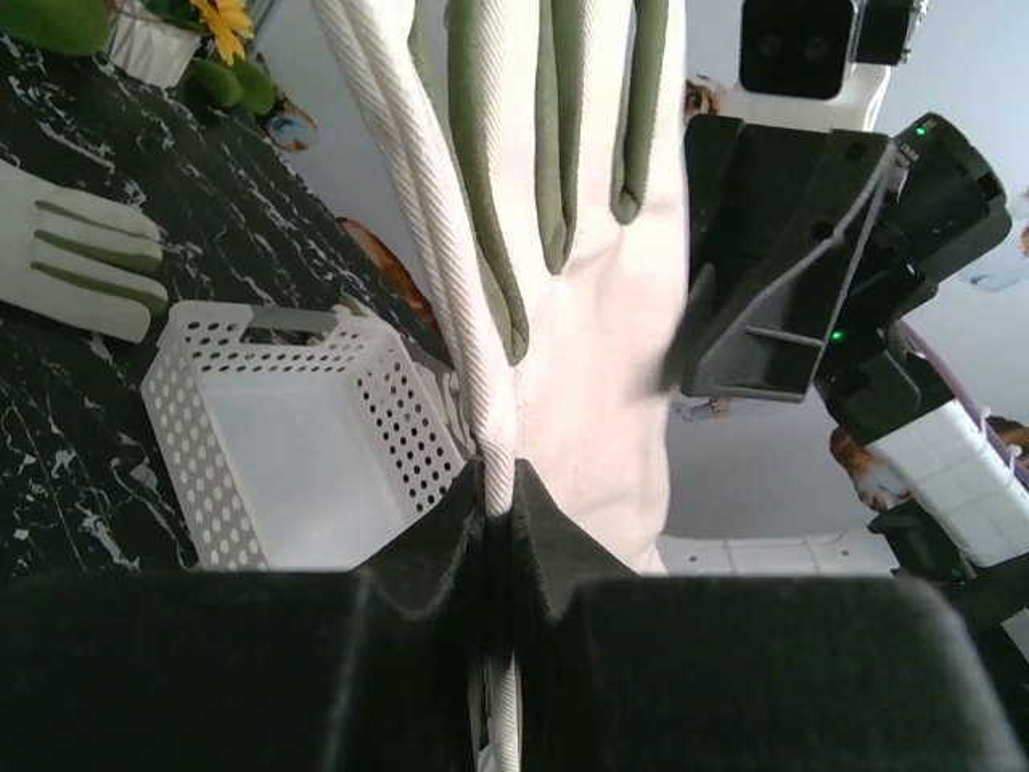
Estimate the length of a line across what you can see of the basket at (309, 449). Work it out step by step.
Real size: about 23.3 cm
Edges: (156, 435), (449, 435)
Apparent size = 449 - 156 = 293 px
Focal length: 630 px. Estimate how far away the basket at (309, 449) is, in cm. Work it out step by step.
Depth = focal length * real size / apparent size = 630 * 23.3 / 293 = 50.1 cm
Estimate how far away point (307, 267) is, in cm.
69.0
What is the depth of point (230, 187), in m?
0.678
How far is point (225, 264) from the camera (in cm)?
60.3
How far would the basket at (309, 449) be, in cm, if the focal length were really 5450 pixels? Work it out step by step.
Depth = focal length * real size / apparent size = 5450 * 23.3 / 293 = 433.4 cm
